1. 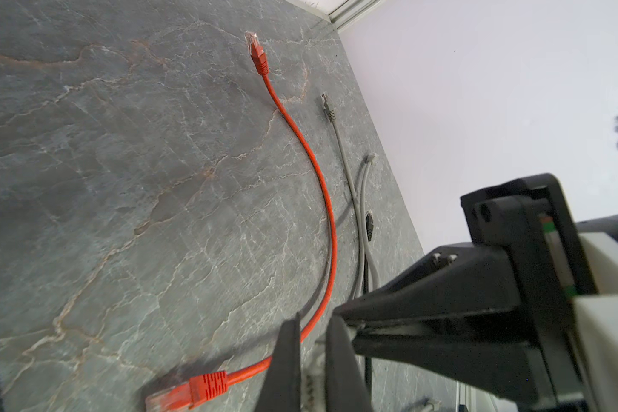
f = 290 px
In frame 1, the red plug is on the left.
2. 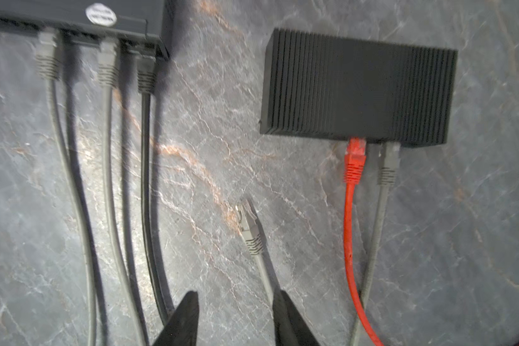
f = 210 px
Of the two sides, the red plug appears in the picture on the right.
